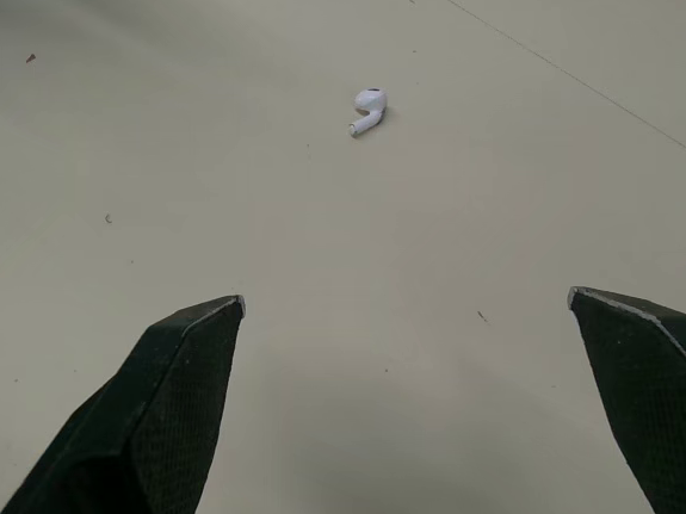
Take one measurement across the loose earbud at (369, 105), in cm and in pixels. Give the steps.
Physical size ≈ 2.3 cm
Edges: (365, 131), (372, 89)
Size in pixels = √((372 − 365)² + (131 − 89)²) = 43 px
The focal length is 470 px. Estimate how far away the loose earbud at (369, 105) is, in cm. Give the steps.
Distance from the camera = focal length × physical size / size in pixels = 470 × 2.3 / 43 = 25.1 cm
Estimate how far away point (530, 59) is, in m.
0.291
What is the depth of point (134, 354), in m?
0.069
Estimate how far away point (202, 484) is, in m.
0.078
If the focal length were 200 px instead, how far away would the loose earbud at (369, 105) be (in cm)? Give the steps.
Distance from the camera = focal length × physical size / size in pixels = 200 × 2.3 / 43 = 10.7 cm
